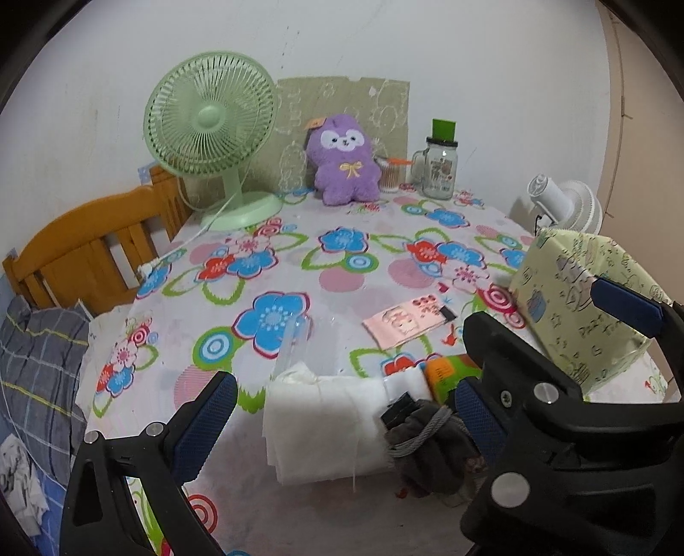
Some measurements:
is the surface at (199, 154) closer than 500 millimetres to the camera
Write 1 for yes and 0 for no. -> 1
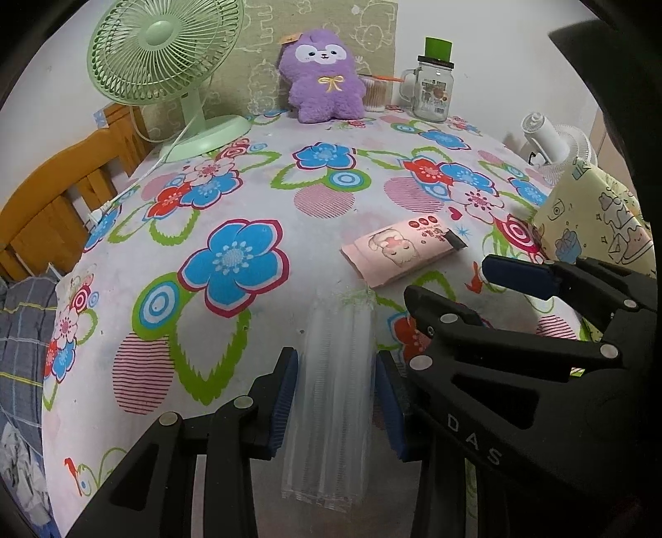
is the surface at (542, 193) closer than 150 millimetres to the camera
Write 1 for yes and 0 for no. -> 0
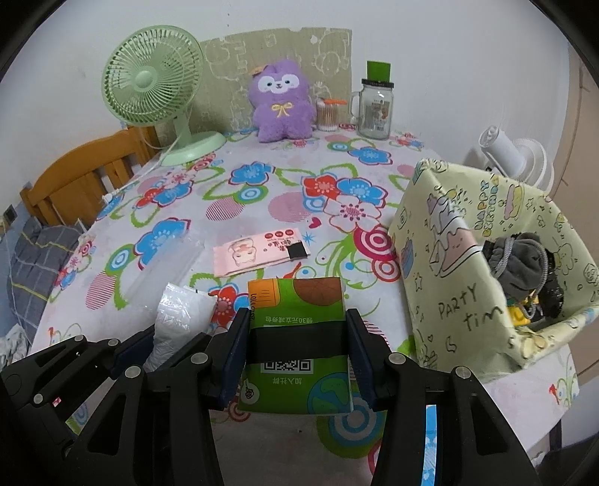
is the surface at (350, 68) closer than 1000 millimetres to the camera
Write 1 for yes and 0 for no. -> 1
